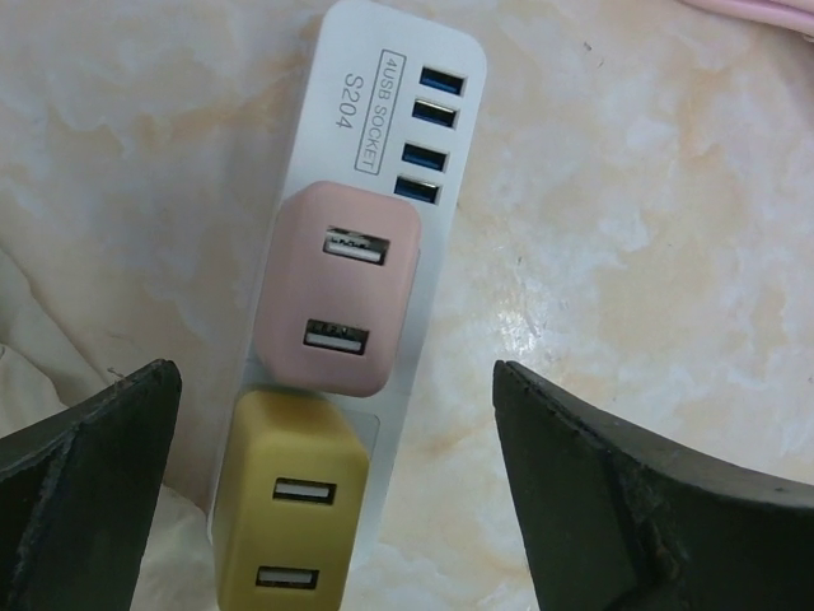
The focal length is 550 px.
**Question:** Reading the image from its top edge downward, does the white power strip come before the plug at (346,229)?
**Answer:** yes

**Question:** Ranking the objects by how close they appear to the image's bottom edge, closest first, does the plug rank above the white power strip?
**Answer:** yes

